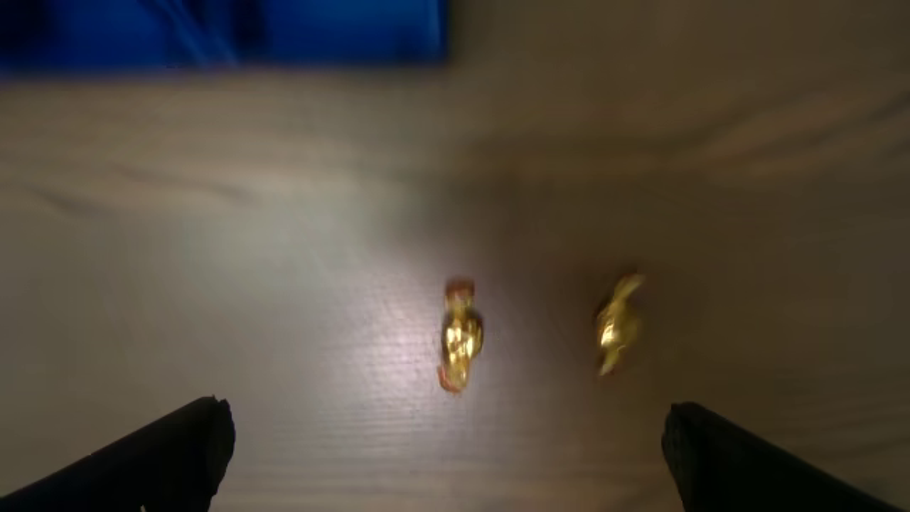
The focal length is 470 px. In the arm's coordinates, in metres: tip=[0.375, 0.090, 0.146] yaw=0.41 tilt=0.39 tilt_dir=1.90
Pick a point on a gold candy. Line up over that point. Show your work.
Gold candy: at (462, 324)
Where the gripper would land: (446, 284)
Offset right in the picture ~ 0.010 m
Offset up in the picture ~ -0.022 m
Picture right, in the arm's axes = (cos(yaw), sin(yaw)) = (cos(0.41), sin(0.41)) = (0.917, 0.399)
Picture up, in the arm's axes = (-sin(yaw), cos(yaw)) = (-0.399, 0.917)
Move = offset right * picture right + offset up * picture up = 0.010 * (0.917, 0.399) + (-0.022) * (-0.399, 0.917) = (0.018, -0.016) m
Target = tip + move = (0.375, 0.090) + (0.018, -0.016) = (0.393, 0.074) m
Distance to move = sqrt(0.018**2 + (-0.016)**2) = 0.024 m
Lined up already (within 0.02 m)? 0.024 >= 0.02, so no
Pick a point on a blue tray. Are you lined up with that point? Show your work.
Blue tray: at (61, 34)
Where the gripper would land: (446, 284)
Offset right in the picture ~ -0.191 m
Offset up in the picture ~ 0.122 m
Picture right, in the arm's axes = (cos(yaw), sin(yaw)) = (cos(0.41), sin(0.41)) = (0.917, 0.399)
Picture up, in the arm's axes = (-sin(yaw), cos(yaw)) = (-0.399, 0.917)
Move = offset right * picture right + offset up * picture up = -0.191 * (0.917, 0.399) + 0.122 * (-0.399, 0.917) = (-0.224, 0.036) m
Target = tip + move = (0.375, 0.090) + (-0.224, 0.036) = (0.151, 0.126) m
Distance to move = sqrt((-0.224)**2 + 0.036**2) = 0.227 m
Lined up (within 0.02 m)? 0.227 >= 0.02, so no
